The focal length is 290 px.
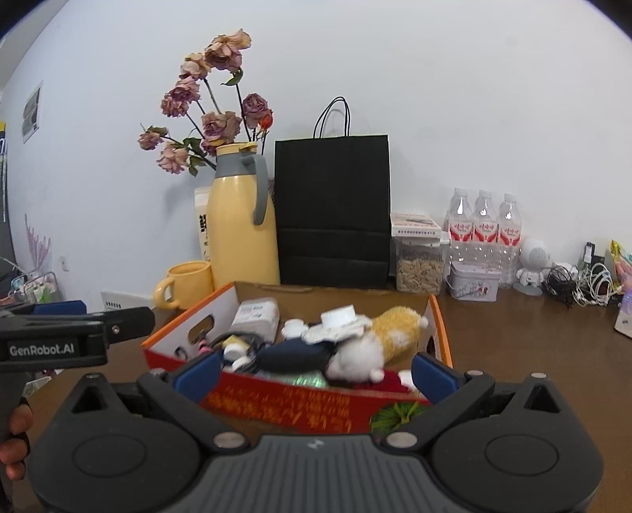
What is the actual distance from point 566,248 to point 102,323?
2.907 ft

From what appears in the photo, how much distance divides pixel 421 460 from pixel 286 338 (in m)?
0.382

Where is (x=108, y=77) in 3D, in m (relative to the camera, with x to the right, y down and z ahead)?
(-0.849, -0.841, 0.734)

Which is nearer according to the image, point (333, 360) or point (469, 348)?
point (333, 360)

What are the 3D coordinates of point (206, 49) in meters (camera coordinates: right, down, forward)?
(-0.185, -0.391, 0.346)

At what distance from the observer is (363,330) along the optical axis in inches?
11.41

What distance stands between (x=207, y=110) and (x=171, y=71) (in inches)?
9.76

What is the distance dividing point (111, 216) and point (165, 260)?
343 mm

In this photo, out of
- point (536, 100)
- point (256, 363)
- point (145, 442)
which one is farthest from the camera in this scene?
point (536, 100)

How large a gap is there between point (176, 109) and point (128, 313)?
23.79 inches

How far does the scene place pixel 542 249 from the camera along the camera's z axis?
1.746 ft

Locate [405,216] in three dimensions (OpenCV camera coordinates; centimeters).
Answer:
(20.0, -15.6, 63.8)

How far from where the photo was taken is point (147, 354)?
287 millimetres

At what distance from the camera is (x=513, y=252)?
569 mm

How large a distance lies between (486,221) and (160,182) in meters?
0.952

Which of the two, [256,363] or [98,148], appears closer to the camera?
[256,363]

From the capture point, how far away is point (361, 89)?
587mm

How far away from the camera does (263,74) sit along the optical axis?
24.68 inches

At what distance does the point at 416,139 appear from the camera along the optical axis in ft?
1.961

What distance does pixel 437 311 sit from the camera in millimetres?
354

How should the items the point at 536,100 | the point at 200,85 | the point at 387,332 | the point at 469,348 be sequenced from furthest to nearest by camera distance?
the point at 200,85 → the point at 536,100 → the point at 469,348 → the point at 387,332

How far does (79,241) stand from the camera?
1.051 m
